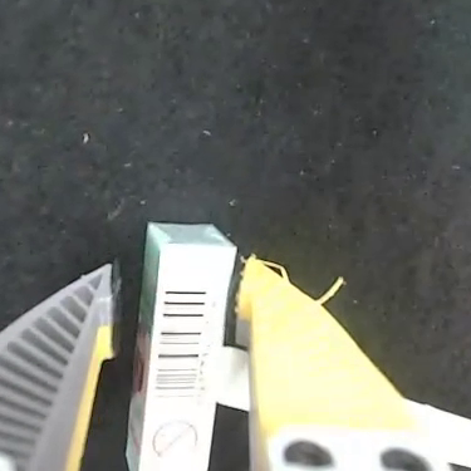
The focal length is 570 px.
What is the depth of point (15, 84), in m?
0.117
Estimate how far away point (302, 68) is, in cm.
13.8
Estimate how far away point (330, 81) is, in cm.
14.0
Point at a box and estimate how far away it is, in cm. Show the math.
Location: (178, 352)
Edge pixels: (136, 347), (220, 355)
Size in the image = sqrt((220 - 136)**2 + (355 - 347)**2) = 84 px
Real size ~ 1.8 cm
Depth = focal length * real size / size in the image = 570 * 1.8 / 84 = 12.2 cm
